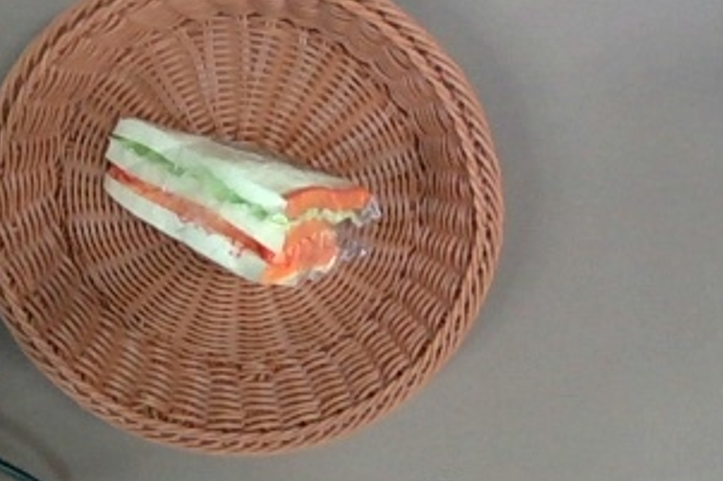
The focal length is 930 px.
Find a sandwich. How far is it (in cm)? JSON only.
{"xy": [231, 204], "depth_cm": 46.9}
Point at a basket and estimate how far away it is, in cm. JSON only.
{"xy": [58, 288], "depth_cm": 53.9}
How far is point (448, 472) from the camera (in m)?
0.605
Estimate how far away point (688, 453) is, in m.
0.601
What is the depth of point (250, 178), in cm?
46.6
